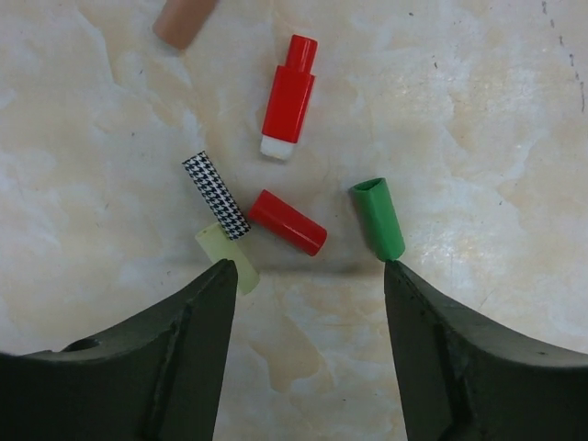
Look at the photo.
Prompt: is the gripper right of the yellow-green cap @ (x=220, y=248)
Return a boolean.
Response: true

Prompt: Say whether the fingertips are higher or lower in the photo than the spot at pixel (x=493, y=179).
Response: lower

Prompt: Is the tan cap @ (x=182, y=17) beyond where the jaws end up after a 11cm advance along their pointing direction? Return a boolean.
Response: false

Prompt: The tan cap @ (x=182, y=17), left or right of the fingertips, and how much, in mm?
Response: left by 42

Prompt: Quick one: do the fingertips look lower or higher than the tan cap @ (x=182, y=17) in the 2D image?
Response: lower

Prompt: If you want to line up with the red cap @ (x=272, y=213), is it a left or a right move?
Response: left

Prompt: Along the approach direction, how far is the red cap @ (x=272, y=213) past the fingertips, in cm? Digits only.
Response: 1.8

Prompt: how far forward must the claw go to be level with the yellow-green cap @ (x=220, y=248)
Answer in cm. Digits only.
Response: 1.1

